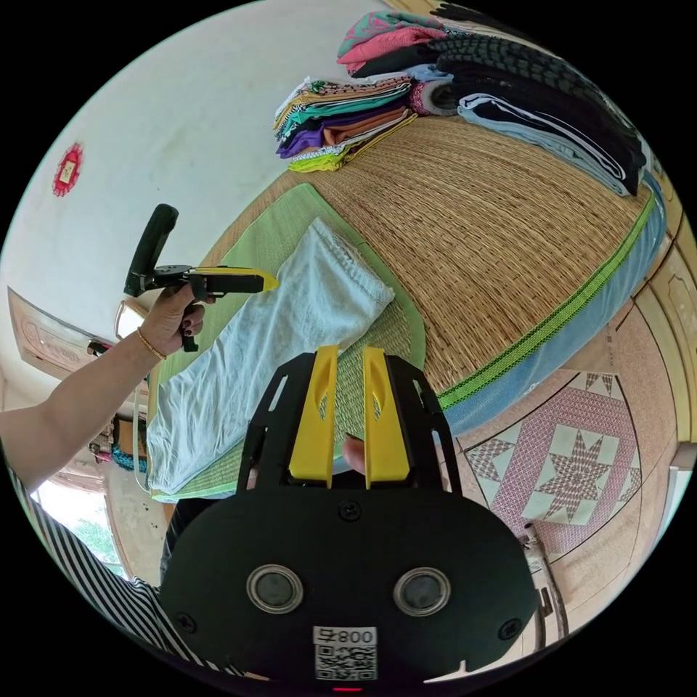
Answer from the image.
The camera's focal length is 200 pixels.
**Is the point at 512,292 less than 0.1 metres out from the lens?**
no

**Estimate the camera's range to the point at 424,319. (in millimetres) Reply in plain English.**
The range from the camera to the point at 424,319 is 252 millimetres.

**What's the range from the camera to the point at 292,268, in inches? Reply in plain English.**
From the lens, the point at 292,268 is about 16.0 inches away.

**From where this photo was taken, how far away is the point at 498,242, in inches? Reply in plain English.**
From where the picture was taken, the point at 498,242 is about 8.3 inches away.

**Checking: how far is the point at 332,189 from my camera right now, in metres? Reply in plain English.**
The depth of the point at 332,189 is 0.484 metres.

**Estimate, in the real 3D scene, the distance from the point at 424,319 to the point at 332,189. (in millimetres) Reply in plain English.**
Between the point at 424,319 and the point at 332,189, the distance is 518 millimetres.

